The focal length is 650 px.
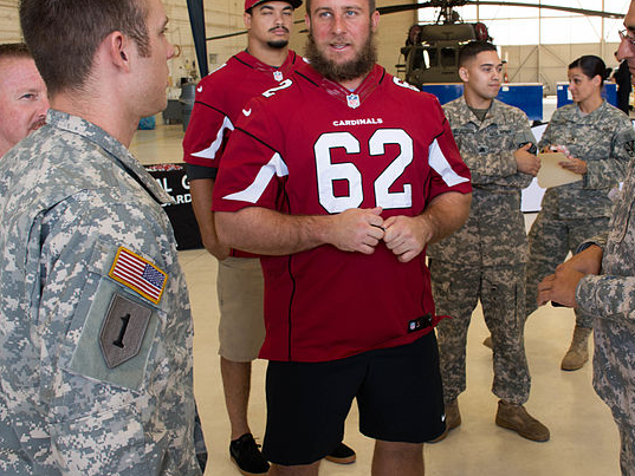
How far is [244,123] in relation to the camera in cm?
188

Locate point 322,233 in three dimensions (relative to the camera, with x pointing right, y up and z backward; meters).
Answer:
(0.01, 0.01, -1.77)

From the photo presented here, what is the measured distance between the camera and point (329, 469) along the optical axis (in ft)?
9.82

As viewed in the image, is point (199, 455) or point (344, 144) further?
point (344, 144)

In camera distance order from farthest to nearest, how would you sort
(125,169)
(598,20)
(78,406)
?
(598,20)
(125,169)
(78,406)

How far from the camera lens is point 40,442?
109 cm

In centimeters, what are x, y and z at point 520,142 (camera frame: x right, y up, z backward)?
(103, 48, -320)

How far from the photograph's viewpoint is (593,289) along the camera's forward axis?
63.5 inches

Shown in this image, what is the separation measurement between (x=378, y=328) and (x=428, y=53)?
35.9ft

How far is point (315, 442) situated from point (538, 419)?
185 centimetres

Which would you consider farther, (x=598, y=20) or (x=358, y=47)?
(x=598, y=20)

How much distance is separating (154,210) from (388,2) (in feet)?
75.4

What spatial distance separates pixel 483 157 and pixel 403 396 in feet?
5.19

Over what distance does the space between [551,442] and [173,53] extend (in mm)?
2645

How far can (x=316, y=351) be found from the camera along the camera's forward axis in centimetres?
187

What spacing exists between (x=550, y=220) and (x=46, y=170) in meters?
3.43

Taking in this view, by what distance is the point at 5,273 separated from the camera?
40.3 inches

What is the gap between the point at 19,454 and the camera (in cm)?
110

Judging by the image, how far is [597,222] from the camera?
3760 mm

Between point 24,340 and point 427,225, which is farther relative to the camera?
point 427,225

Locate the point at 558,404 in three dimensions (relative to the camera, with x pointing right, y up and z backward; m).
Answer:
(1.31, -0.90, -3.47)

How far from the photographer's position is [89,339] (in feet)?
3.11

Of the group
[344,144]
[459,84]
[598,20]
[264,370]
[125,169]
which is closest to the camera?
[125,169]
